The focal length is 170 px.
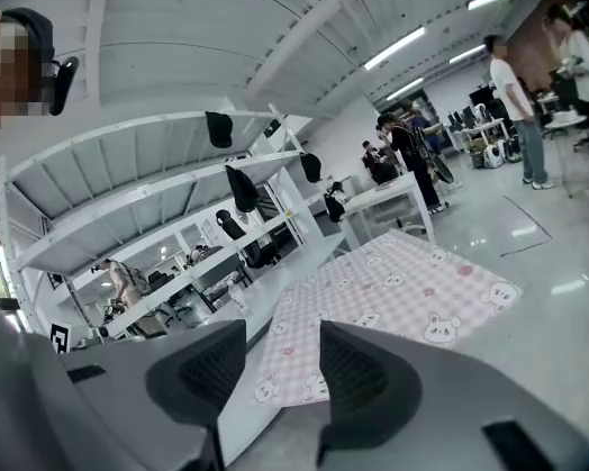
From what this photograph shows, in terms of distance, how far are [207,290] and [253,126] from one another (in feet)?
4.996

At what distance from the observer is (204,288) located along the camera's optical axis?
1.285 metres

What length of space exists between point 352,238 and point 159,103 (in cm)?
230.7

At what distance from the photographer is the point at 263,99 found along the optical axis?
224.9 cm

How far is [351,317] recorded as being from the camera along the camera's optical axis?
0.479 meters

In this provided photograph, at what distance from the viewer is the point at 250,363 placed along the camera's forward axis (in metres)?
0.567

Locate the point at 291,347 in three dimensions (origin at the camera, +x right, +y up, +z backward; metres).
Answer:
(-0.005, -0.354, -0.474)

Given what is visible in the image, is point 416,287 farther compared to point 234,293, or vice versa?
point 234,293

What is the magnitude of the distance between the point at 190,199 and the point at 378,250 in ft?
3.680

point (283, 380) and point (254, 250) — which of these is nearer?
point (283, 380)

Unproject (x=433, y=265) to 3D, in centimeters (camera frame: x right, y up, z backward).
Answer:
(44.6, -9.3, -46.1)

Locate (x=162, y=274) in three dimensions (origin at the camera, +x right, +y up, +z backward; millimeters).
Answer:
(-2991, -885, -3164)

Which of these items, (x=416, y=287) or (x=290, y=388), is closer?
(x=290, y=388)

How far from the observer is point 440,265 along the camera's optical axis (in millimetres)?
440

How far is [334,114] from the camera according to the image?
3.930m

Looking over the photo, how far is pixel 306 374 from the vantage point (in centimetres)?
35.3

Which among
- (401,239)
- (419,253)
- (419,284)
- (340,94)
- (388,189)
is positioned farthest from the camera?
(340,94)

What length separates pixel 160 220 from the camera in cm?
99.3

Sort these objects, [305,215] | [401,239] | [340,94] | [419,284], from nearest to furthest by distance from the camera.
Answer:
[419,284], [401,239], [305,215], [340,94]

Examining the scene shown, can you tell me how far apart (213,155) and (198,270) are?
124.9 centimetres

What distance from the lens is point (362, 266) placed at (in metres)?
0.721

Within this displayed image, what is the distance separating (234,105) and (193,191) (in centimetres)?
148.9

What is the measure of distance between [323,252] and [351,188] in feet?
11.956
